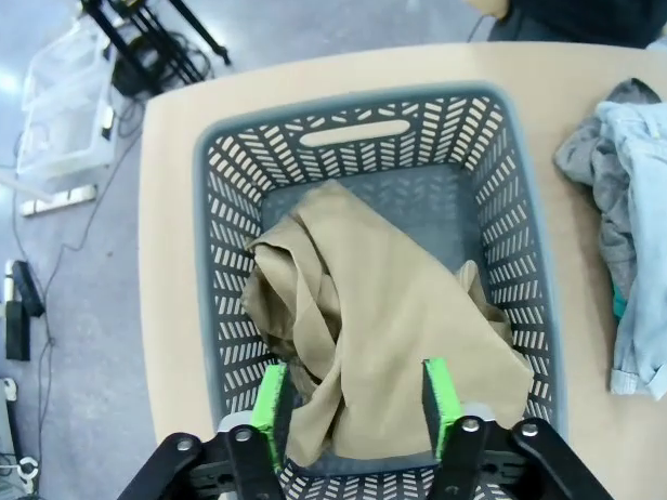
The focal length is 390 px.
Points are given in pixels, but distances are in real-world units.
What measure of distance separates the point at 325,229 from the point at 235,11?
1.627 meters

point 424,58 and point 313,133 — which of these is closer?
point 313,133

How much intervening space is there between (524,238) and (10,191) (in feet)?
7.192

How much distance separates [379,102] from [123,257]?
1.378m

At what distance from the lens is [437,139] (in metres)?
0.307

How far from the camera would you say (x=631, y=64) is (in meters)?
0.347

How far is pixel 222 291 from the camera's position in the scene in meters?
0.262

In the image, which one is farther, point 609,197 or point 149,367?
point 149,367

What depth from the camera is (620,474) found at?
0.284 metres

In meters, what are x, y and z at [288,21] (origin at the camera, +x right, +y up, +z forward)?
(-0.184, 0.928, 1.402)

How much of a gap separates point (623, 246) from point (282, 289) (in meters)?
0.287

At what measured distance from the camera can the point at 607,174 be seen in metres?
0.281

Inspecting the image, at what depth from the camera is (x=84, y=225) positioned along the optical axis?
1.397 metres

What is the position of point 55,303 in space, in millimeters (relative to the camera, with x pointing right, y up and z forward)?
(-1168, -222, 1353)

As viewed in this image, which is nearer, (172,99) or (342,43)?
(172,99)

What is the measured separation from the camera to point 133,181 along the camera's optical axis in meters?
1.399

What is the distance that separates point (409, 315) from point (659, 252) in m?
0.216

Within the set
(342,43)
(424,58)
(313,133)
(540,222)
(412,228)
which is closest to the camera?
(540,222)

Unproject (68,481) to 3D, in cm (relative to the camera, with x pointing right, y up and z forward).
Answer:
(-115.2, -99.6, 120.4)

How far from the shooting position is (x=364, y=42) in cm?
133.7

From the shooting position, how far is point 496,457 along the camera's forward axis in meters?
0.087

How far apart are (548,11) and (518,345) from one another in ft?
1.585

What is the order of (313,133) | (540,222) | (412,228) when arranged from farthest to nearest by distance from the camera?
(412,228)
(313,133)
(540,222)
